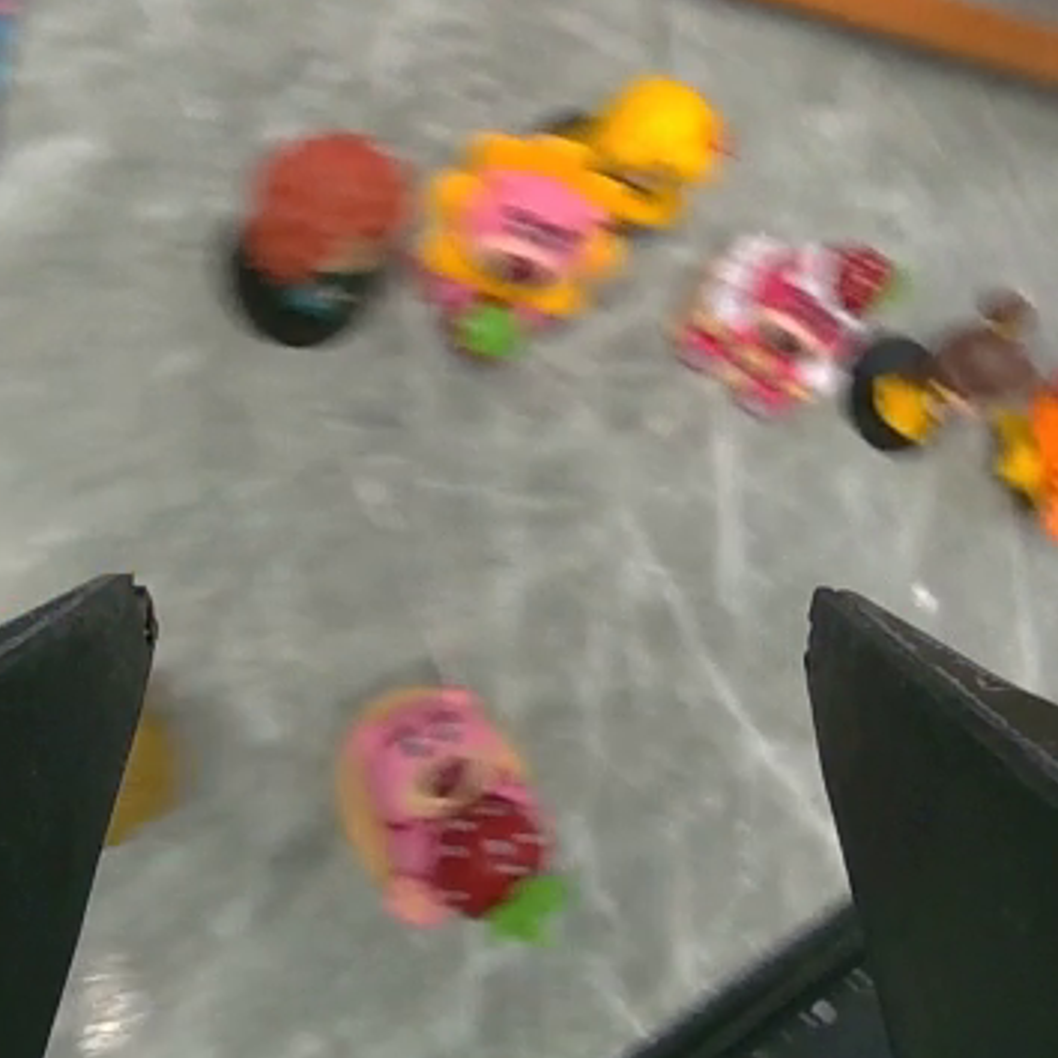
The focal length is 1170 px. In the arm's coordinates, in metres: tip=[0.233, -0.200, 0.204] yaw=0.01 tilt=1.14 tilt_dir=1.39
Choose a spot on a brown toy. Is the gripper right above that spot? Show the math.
Brown toy: at (318, 240)
Spot straight below the gripper: (231, 674)
Offset right in the picture ≈ 0.006 m
Offset up in the picture ≈ 0.108 m
Picture right, in the arm's axes = (cos(yaw), sin(yaw)) = (cos(0.01), sin(0.01)) = (1.000, 0.010)
Picture up, in the arm's axes = (-sin(yaw), cos(yaw)) = (-0.010, 1.000)
Move = offset right × picture right + offset up × picture up = 0.006 × (1.000, 0.010) + 0.108 × (-0.010, 1.000) = (0.005, 0.108) m
New position = tip + move = (0.233, -0.200) + (0.005, 0.108) = (0.238, -0.092) m
Distance to move = √(0.005² + 0.108²) = 0.108 m
Lined up (within 0.02 m)? 0.108 ≥ 0.02, so no
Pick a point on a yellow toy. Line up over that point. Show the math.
Yellow toy: at (656, 141)
Spot straight below the gripper: (231, 674)
Offset right in the picture ≈ 0.102 m
Offset up in the picture ≈ 0.153 m
Picture right, in the arm's axes = (cos(yaw), sin(yaw)) = (cos(0.01), sin(0.01)) = (1.000, 0.010)
Picture up, in the arm's axes = (-sin(yaw), cos(yaw)) = (-0.010, 1.000)
Move = offset right × picture right + offset up × picture up = 0.102 × (1.000, 0.010) + 0.153 × (-0.010, 1.000) = (0.100, 0.154) m
New position = tip + move = (0.233, -0.200) + (0.100, 0.154) = (0.333, -0.046) m
Distance to move = √(0.100² + 0.154²) = 0.184 m
Already lined up (within 0.02 m)? 0.184 ≥ 0.02, so no
